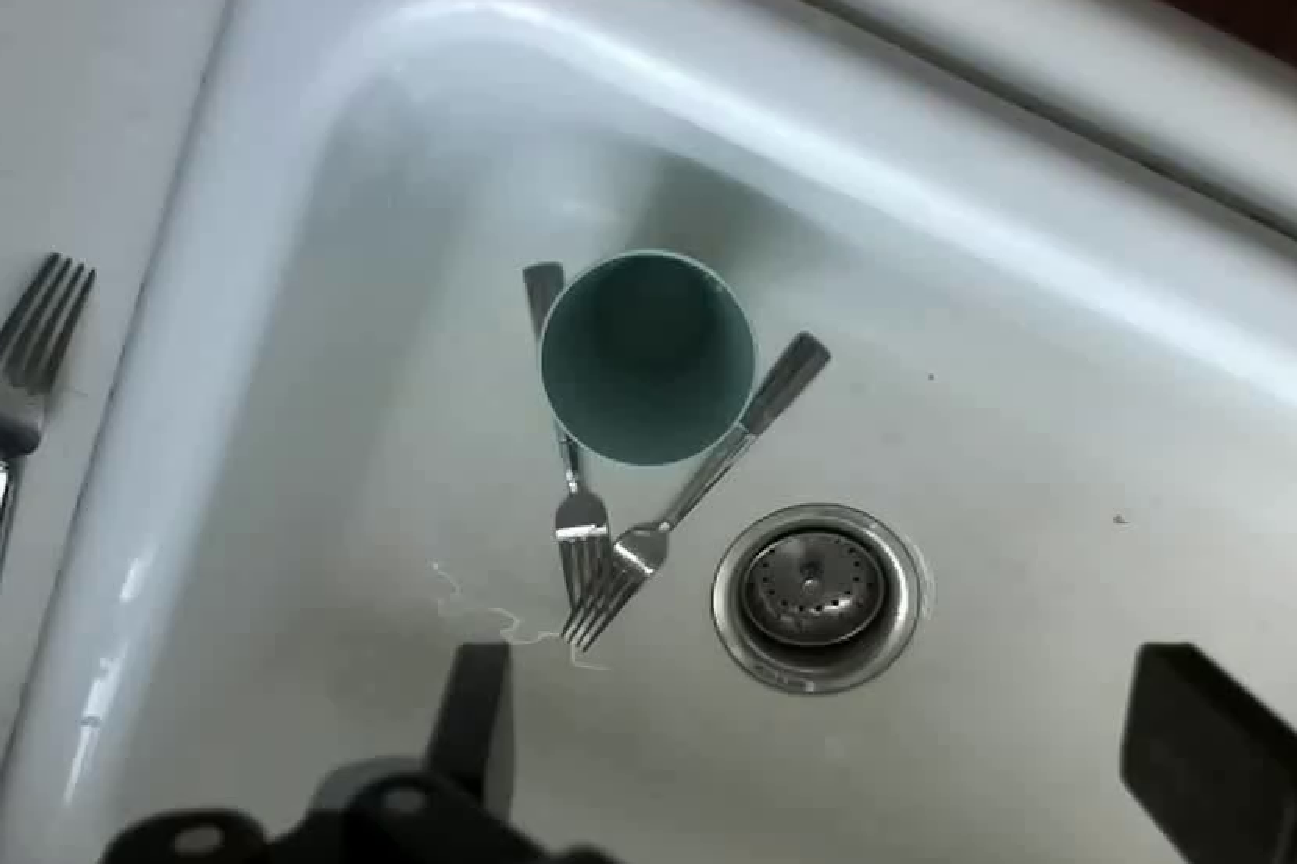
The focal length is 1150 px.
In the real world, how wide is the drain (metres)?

0.12 m

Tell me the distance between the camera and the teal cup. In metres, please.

0.56 m

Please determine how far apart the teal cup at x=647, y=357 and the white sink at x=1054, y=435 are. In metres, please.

0.22 m

